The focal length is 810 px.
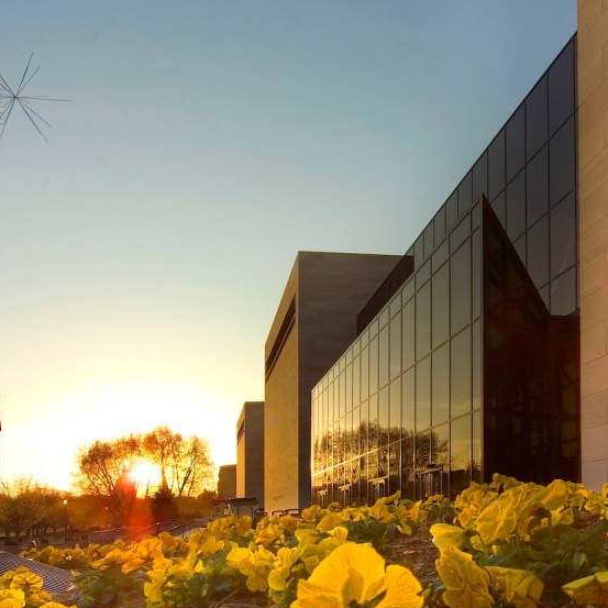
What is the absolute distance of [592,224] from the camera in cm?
1137

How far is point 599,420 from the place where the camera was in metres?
10.7

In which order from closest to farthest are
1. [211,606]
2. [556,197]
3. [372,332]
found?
1. [211,606]
2. [556,197]
3. [372,332]

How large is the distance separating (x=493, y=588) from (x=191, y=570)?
7.03ft

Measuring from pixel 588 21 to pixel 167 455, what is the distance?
214 ft

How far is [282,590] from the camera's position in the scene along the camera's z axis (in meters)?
3.13

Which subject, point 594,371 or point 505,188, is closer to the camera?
point 594,371

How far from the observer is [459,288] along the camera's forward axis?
16217mm

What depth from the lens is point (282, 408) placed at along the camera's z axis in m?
55.7

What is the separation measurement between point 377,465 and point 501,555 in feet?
70.7

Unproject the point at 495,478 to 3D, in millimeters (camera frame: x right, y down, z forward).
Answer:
(1352, 1235, 5620)

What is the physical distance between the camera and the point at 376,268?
48.2m

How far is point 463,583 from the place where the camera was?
6.80 feet

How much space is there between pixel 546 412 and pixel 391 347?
9.50 metres

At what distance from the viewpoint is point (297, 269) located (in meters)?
48.0

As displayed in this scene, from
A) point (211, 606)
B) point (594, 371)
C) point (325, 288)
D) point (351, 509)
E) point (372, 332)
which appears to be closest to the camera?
point (211, 606)

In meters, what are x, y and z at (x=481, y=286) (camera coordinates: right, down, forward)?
(3.24, -0.32, 14.74)

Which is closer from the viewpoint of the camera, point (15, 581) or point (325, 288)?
point (15, 581)

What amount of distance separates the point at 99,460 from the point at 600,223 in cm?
6333

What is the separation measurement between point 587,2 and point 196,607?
36.1 feet

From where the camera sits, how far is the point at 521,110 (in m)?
15.5

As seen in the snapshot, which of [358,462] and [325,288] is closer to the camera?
[358,462]

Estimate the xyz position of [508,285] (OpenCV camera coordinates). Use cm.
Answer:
(378, -35, 1487)
